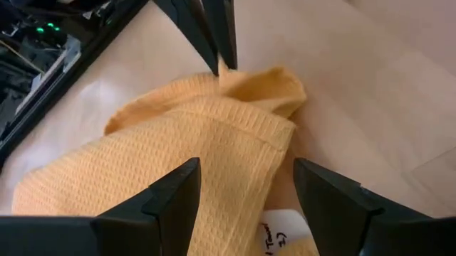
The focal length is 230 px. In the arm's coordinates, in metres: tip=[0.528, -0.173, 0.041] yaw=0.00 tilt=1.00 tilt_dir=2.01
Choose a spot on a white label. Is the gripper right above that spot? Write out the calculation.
White label: pixel (278, 239)
Going straight down, the gripper lands at: (262, 176)
Error right in the image ≈ -0.006 m (measured in the arm's xy plane; from this camera angle, the point appears right of the landing spot)
Error up in the image ≈ -0.028 m
Image right, in the arm's axes = (cos(yaw), sin(yaw)) = (cos(0.00), sin(0.00)) = (1.000, 0.000)
Image up, in the arm's axes = (-sin(yaw), cos(yaw)) = (0.000, 1.000)
Move = error right × image right + error up × image up = -0.006 × (1.000, 0.000) + (-0.028) × (0.000, 1.000) = (-0.006, -0.028) m
Goal = tip + move = (0.528, -0.173) + (-0.006, -0.028) = (0.522, -0.201) m
Distance to move = √((-0.006)² + (-0.028)²) = 0.029 m
Lined up (within 0.02 m)? 0.029 ≥ 0.02, so no
